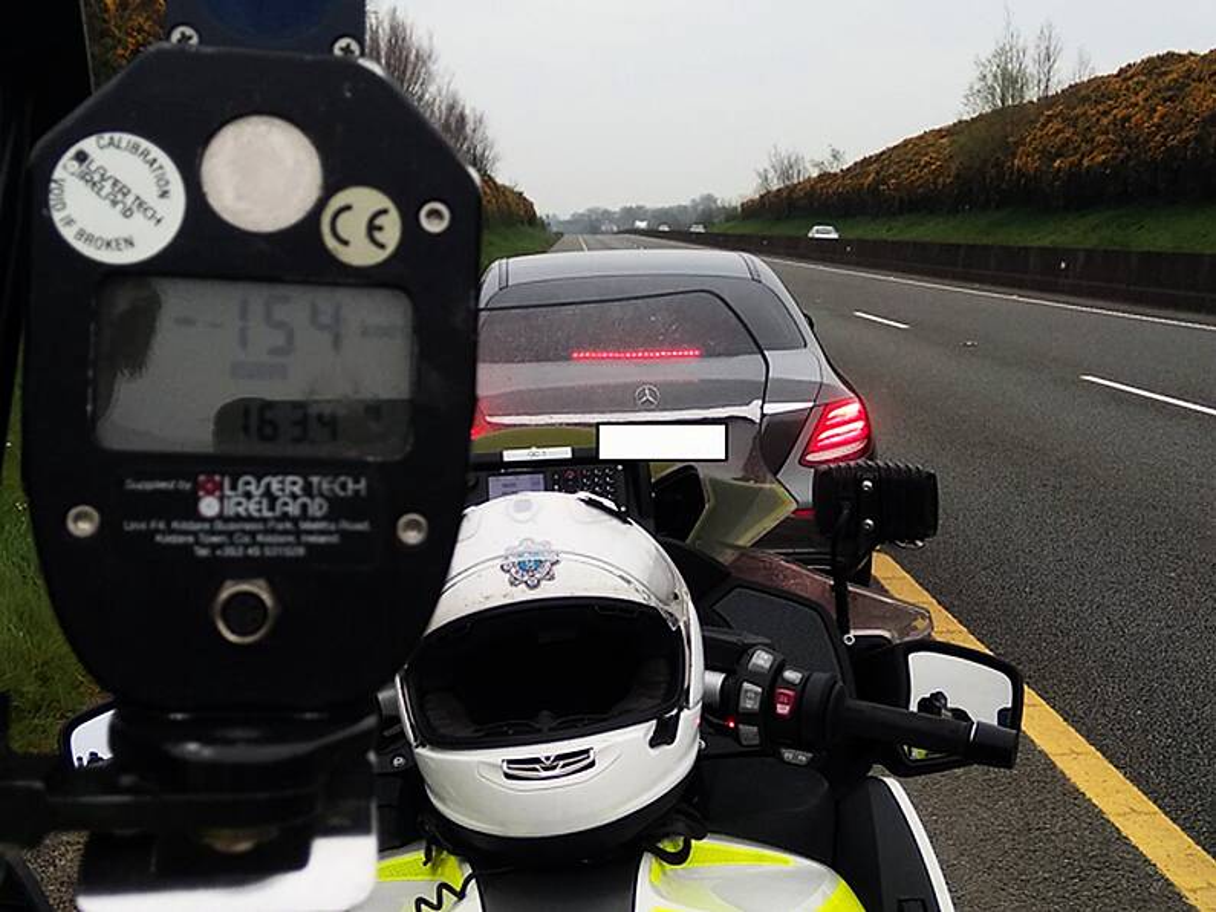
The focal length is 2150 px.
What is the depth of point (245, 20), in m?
1.21
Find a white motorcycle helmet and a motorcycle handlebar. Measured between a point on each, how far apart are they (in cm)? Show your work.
White motorcycle helmet: pixel (554, 680), depth ≈ 185.3 cm
Motorcycle handlebar: pixel (852, 721), depth ≈ 175.7 cm
Difference across the image ≈ 24.7 cm
Depth difference = 185.3 − 175.7 = 9.6 cm
Straight-line distance = √(difference across the image² + depth difference²) = √(24.7² + 9.6²) = 26.5 cm
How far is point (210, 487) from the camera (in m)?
1.18
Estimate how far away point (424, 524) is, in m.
1.20
